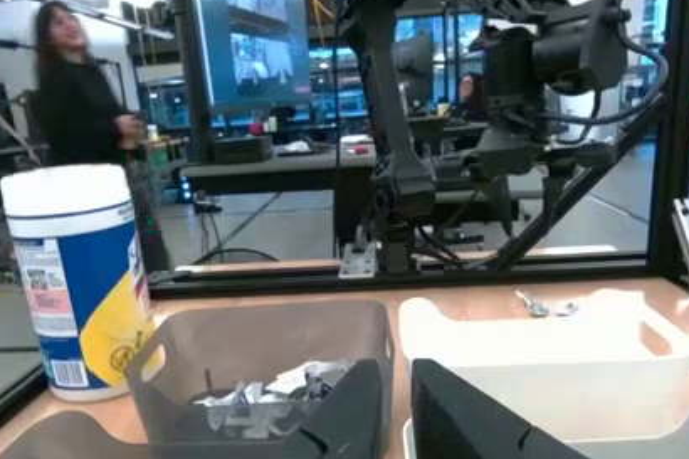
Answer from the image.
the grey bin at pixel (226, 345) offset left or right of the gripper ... 11.3 cm left.
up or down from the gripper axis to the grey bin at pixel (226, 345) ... Down.
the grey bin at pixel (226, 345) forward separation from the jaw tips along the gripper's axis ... 33.6 cm.
